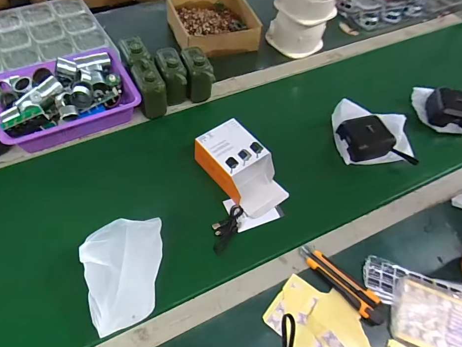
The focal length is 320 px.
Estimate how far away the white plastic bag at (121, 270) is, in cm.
49.7
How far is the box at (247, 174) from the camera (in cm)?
61.7
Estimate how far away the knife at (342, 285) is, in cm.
53.1
